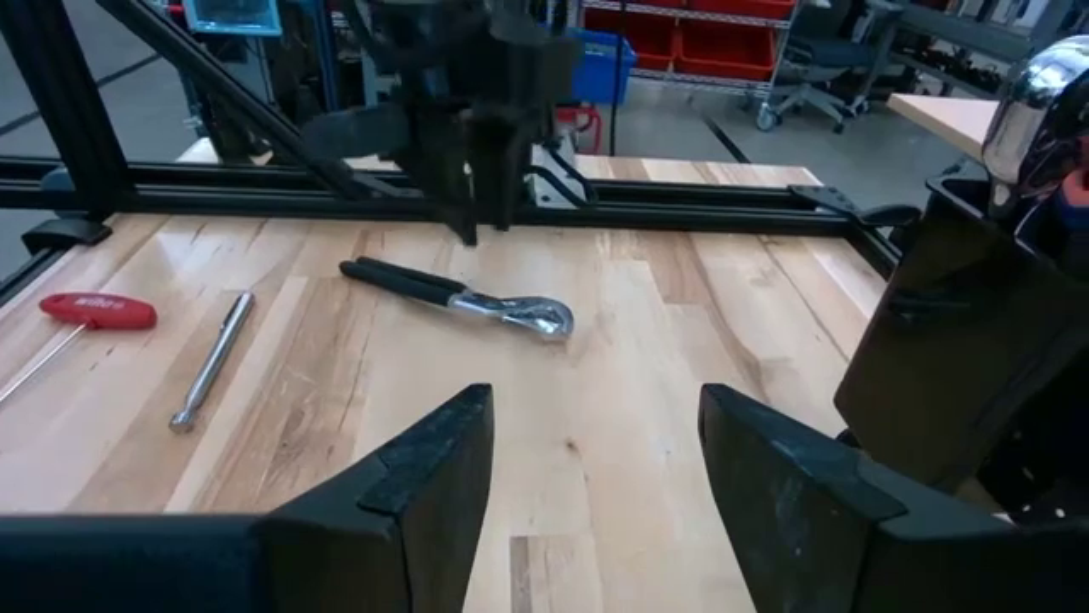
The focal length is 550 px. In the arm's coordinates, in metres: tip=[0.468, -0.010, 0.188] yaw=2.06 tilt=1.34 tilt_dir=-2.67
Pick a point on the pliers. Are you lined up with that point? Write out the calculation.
Pliers: at (460, 297)
Spot straight below the gripper: below the image
Offset right in the image ≈ -0.070 m
Offset up in the image ≈ 0.274 m
Image right, in the arm's axes = (cos(yaw), sin(yaw)) = (cos(2.06), sin(2.06)) = (-0.470, 0.883)
Image up, in the arm's axes = (-sin(yaw), cos(yaw)) = (-0.883, -0.470)
Move = offset right × image right + offset up × image up = -0.070 × (-0.470, 0.883) + 0.274 × (-0.883, -0.470) = (-0.209, -0.191) m
New position = tip + move = (0.468, -0.010) + (-0.209, -0.191) = (0.259, -0.201) m
Distance to move = √((-0.209)² + (-0.191)²) = 0.283 m
Lined up (within 0.02 m)? 0.283 ≥ 0.02, so no
